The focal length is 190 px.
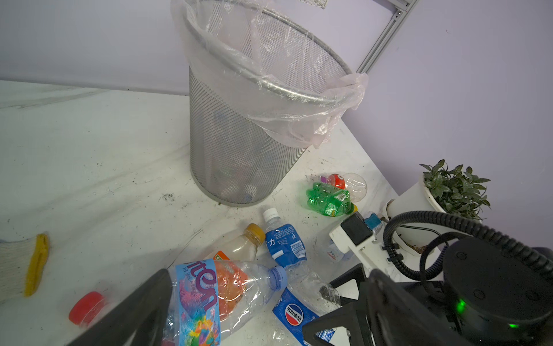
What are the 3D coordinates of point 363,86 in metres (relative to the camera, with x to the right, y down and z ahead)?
(0.129, -0.108, 0.271)

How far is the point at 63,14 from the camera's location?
1.257ft

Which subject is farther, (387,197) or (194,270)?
(387,197)

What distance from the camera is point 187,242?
13.63 inches

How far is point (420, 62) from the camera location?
2.105 feet

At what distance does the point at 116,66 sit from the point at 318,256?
0.64 meters

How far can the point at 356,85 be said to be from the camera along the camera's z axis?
10.59 inches

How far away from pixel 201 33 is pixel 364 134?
792mm

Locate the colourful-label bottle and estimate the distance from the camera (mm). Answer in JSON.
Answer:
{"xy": [206, 296], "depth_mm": 235}

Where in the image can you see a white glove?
[18,263]

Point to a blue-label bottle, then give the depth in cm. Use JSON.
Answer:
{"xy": [284, 242], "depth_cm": 36.7}

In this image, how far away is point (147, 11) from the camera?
428 mm

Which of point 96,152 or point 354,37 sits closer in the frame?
point 96,152

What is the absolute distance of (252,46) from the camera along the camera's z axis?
0.39 meters

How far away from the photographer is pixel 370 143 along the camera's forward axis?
817 mm

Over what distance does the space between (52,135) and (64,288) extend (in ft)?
0.90

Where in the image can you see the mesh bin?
(239, 156)

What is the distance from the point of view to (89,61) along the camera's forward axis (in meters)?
0.45

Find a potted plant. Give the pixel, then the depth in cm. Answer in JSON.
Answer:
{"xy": [448, 185], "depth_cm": 45.6}

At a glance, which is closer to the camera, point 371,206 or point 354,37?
point 371,206

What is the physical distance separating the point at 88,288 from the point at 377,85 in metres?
0.96

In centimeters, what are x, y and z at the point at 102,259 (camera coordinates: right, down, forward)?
(-25.4, 12.5, 29.2)
